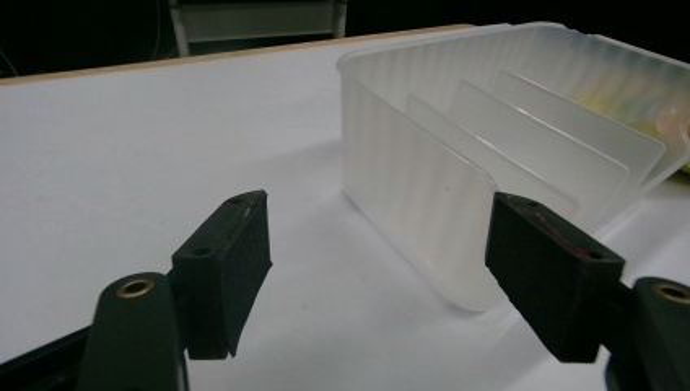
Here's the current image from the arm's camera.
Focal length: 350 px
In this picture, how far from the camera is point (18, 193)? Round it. About 22 centimeters.
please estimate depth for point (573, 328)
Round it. About 7 centimeters.
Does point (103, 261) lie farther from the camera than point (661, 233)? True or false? False.
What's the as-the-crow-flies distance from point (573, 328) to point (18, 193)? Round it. About 30 centimeters.
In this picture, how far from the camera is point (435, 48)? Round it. About 24 centimeters.
